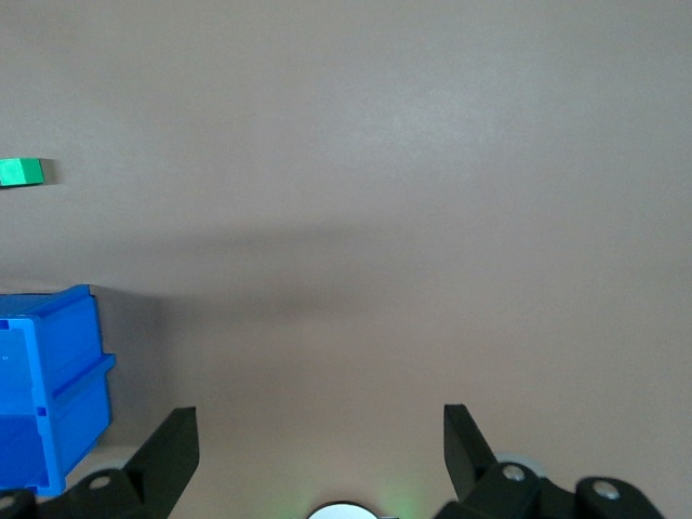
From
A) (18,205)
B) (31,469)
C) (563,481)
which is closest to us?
(31,469)

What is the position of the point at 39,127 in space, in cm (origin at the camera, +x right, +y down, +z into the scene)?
(-44.2, -19.2, 59.1)

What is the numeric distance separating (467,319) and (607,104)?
35.0cm

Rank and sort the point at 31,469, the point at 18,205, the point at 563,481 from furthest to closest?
the point at 563,481, the point at 18,205, the point at 31,469

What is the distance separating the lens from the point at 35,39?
0.57 metres

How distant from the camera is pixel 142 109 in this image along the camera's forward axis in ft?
1.91

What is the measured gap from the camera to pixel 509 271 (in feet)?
2.00

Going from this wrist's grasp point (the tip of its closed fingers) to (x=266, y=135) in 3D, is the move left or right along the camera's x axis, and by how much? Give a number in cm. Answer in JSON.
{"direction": "left", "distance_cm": 10.4}

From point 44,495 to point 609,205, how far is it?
2.808ft

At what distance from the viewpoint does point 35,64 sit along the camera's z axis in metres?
0.57

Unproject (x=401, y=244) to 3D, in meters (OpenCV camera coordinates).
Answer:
(0.077, -0.024, 0.608)

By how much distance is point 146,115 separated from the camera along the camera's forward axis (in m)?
0.58

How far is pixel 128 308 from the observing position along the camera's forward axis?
644 mm

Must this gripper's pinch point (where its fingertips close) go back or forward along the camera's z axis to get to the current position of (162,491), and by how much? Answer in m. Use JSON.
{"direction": "back", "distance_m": 0.042}

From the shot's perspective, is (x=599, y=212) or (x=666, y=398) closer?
(x=599, y=212)

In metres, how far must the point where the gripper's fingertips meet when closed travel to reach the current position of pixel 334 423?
0.55

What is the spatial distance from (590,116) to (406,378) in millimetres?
457

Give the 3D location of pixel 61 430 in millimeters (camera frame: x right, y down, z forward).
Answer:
(-382, 225, 549)

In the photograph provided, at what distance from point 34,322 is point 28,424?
26.1 cm

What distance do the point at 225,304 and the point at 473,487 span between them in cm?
56.8

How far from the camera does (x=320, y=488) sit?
699 millimetres

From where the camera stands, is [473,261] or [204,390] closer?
[473,261]

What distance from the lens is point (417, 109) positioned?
56.7cm

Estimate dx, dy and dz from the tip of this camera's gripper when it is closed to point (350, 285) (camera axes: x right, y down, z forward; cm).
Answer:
(1.4, -2.3, 45.9)

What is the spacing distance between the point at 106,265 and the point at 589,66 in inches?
29.12

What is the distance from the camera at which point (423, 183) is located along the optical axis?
58.7cm

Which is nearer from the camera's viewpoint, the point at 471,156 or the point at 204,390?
the point at 471,156
